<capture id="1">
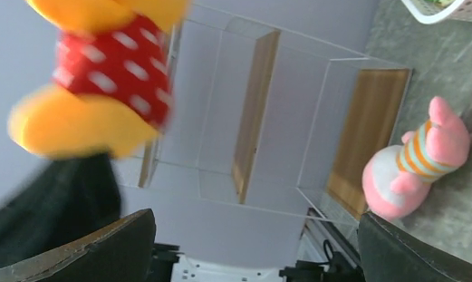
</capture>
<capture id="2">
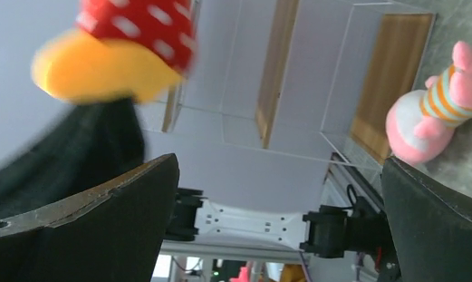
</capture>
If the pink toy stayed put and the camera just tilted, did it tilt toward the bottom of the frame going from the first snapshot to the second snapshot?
yes
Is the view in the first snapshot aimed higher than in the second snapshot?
yes
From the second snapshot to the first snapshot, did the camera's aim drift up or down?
up
